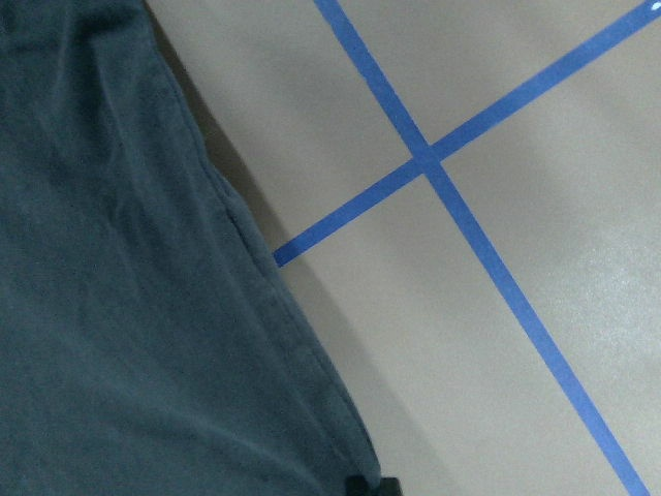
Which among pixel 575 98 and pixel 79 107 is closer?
pixel 575 98

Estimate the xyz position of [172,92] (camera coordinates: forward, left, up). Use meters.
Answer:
(0.256, 0.085, 0.083)

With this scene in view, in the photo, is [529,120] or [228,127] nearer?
[529,120]

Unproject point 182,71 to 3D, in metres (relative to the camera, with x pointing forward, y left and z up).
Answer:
(0.264, 0.083, 0.096)

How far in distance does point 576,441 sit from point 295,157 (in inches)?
9.11

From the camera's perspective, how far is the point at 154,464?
0.844 ft

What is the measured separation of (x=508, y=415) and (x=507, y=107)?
0.574ft

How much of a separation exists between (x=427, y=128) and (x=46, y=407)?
0.866 feet

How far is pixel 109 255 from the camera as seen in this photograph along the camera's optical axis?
10.36 inches

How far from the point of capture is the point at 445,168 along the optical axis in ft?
0.840

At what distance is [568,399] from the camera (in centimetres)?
27.3

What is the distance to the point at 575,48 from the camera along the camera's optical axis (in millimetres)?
236

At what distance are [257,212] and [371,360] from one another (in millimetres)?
110

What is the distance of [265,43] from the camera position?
0.836ft

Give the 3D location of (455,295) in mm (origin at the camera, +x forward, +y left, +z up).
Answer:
(269, -70, -27)

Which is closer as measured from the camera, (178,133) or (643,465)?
(178,133)

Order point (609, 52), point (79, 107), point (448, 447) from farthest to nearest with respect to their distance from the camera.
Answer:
point (448, 447) > point (79, 107) > point (609, 52)

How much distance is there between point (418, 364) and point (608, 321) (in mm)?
106

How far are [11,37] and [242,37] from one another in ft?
0.419

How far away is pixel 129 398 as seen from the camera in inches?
10.25

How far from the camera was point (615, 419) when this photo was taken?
0.272 m

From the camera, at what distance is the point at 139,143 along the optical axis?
255mm

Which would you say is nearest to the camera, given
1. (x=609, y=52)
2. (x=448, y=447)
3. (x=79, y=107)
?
(x=609, y=52)
